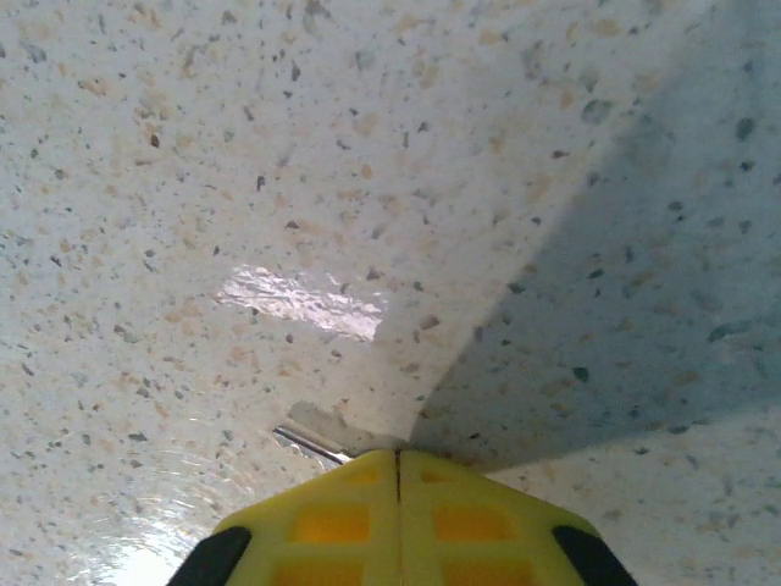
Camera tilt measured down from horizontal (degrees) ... 63
